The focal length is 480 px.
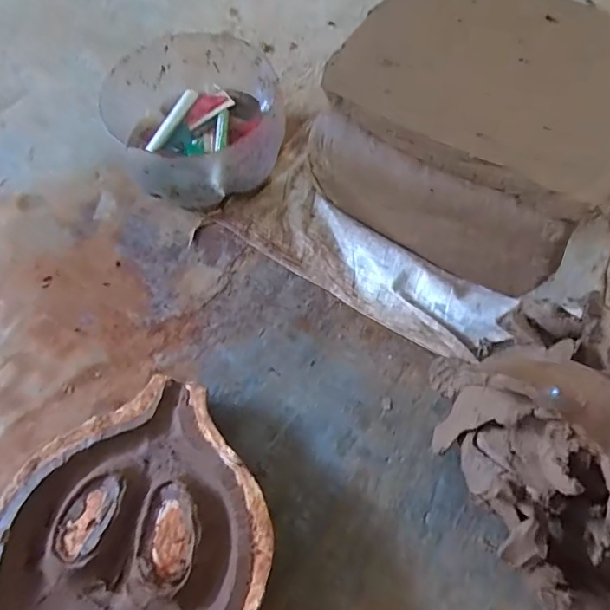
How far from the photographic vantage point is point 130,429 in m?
0.532

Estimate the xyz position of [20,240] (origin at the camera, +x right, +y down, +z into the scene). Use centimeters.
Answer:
(-39.9, -9.1, 67.8)

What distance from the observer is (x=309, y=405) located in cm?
58.2

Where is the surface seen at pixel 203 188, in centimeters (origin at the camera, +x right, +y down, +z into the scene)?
(-13.3, -15.3, 63.2)

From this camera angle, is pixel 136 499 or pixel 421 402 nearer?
pixel 136 499

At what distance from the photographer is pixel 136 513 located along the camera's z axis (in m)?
0.487

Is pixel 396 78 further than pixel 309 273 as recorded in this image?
No

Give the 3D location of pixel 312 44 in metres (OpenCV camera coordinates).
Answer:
(0.013, -0.462, 0.858)

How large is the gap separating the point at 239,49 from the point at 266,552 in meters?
0.645

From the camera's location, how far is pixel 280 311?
2.088ft

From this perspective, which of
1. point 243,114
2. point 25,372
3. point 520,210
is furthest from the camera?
point 243,114

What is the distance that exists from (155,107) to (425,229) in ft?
1.522

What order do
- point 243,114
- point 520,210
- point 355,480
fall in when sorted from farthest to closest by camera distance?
point 243,114 > point 355,480 > point 520,210

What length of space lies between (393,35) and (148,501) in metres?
0.556

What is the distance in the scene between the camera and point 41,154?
76.5 centimetres

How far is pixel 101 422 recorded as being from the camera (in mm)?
530

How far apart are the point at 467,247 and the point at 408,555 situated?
0.347 meters

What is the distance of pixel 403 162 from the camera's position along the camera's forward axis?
1.724 ft

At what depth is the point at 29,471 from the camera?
0.509 m

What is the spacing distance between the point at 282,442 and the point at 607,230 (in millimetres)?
515

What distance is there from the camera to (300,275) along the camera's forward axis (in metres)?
0.653

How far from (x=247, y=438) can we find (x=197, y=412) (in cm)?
7.1

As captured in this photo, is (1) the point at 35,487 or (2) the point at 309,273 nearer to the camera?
(1) the point at 35,487
